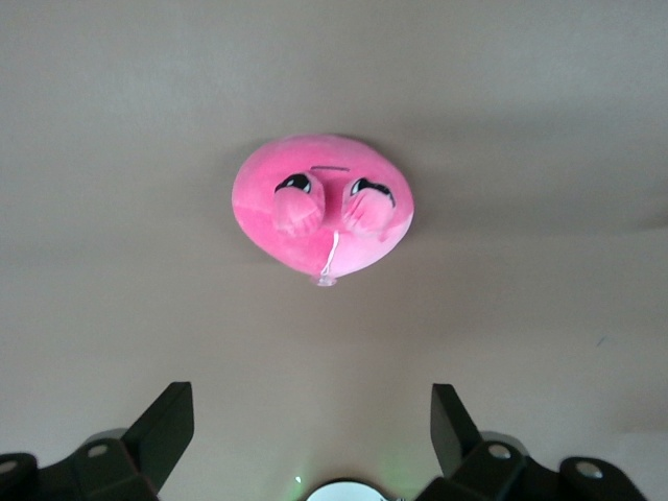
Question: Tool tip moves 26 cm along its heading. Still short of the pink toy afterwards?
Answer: No.

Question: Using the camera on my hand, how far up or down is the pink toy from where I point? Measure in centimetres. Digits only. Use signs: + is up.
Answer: +9.0

